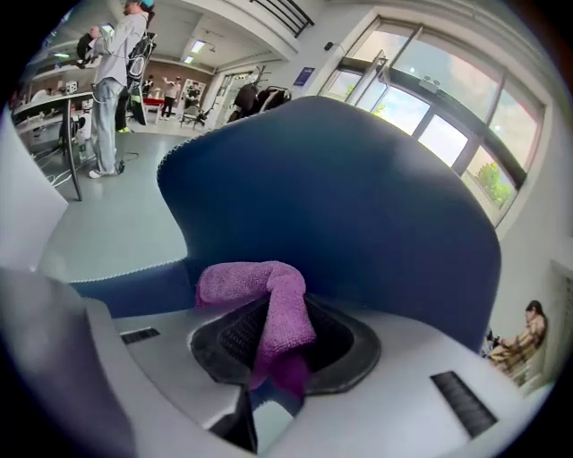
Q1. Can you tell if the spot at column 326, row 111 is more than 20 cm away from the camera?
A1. nope

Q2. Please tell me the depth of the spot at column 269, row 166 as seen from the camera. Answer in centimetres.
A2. Roughly 13.6 cm from the viewpoint.

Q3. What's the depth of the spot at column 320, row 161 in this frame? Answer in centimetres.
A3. About 12.0 cm from the camera.

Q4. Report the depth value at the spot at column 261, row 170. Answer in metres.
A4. Depth: 0.139 m.

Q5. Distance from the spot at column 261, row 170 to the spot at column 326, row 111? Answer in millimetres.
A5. ~94 mm

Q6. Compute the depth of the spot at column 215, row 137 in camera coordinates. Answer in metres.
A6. Depth: 0.142 m.

